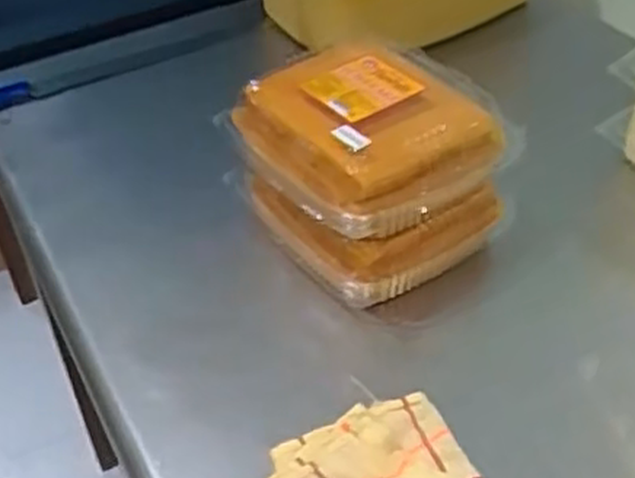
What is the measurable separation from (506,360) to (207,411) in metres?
0.222

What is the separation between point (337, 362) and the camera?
2.061ft

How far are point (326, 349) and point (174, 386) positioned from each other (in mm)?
120

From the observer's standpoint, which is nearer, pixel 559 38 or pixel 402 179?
pixel 402 179

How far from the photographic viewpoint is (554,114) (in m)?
1.208

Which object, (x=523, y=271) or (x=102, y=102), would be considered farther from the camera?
(x=102, y=102)

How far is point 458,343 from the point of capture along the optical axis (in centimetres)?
63.0

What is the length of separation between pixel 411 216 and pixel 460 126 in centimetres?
7.8

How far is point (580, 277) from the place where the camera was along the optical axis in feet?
2.112

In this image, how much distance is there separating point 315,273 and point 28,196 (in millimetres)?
346

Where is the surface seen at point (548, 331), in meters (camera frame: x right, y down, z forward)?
(0.171, 0.069, 0.618)

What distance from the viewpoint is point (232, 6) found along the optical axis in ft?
3.669

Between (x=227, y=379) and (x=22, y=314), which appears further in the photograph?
(x=22, y=314)

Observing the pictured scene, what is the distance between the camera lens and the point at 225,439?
576 millimetres

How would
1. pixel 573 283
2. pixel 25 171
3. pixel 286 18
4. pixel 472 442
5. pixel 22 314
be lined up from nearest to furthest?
pixel 472 442
pixel 573 283
pixel 25 171
pixel 286 18
pixel 22 314

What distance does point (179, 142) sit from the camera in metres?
0.852

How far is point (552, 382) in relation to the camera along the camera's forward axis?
1.956 ft

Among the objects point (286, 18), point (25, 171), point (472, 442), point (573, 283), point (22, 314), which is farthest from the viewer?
point (22, 314)

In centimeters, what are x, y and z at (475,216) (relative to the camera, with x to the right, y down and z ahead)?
(13.1, -1.9, 68.7)

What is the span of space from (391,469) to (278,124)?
0.276 metres

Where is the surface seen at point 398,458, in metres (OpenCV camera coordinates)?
(0.053, 0.144, 0.544)

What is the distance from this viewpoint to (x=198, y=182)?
0.789m

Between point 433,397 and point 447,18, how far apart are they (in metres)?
0.591
